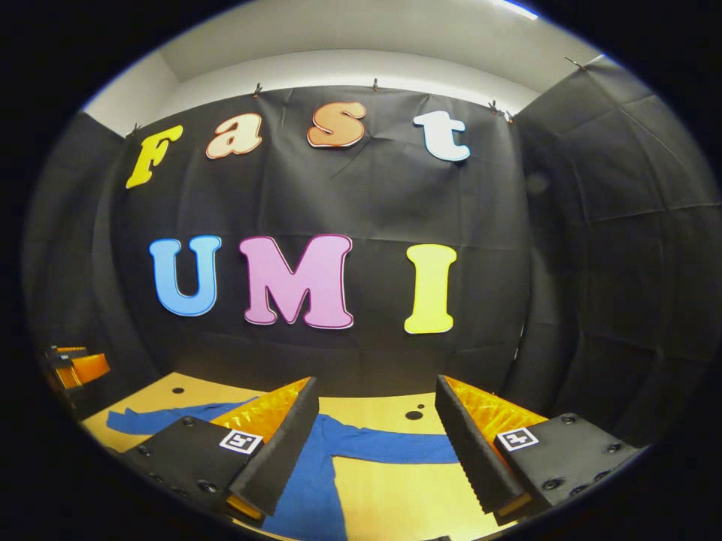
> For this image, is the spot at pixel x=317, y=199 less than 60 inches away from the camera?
Yes
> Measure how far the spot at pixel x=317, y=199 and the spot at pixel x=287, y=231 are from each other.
5.6 inches
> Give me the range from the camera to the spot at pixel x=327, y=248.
27.9 inches
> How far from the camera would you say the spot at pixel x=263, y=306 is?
27.9 inches
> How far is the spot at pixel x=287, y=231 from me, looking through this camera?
27.8 inches
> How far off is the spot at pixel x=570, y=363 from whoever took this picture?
21.0 inches
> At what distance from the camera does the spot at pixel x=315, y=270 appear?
27.9 inches
